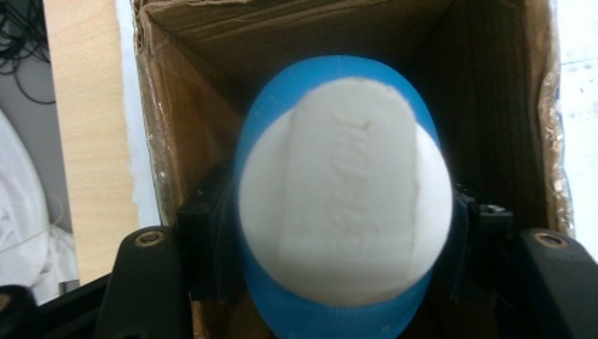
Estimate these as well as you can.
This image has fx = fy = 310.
<question>Looking at this photo, what's the depth of the point at (498, 153) (m)?</question>
<answer>0.088 m.</answer>
<question>Please report the distance between the lens and the point at (443, 78). Answer in m.</question>
<answer>0.102 m.</answer>
<question>Let me know the depth of the point at (64, 219). Answer in m.</question>
<answer>1.047 m.</answer>
<question>Depth reading at the point at (30, 78) (m)?</question>
<answer>1.062 m.</answer>
<question>How far from the camera would you say the point at (110, 250) is (m)?</question>
<answer>0.287 m.</answer>
<question>What's the camera depth reading for the point at (123, 175) (m)?</question>
<answer>0.280 m.</answer>
<question>the camera and the point at (488, 71) more than 0.2 m apart? Yes or no?</question>
<answer>No.</answer>
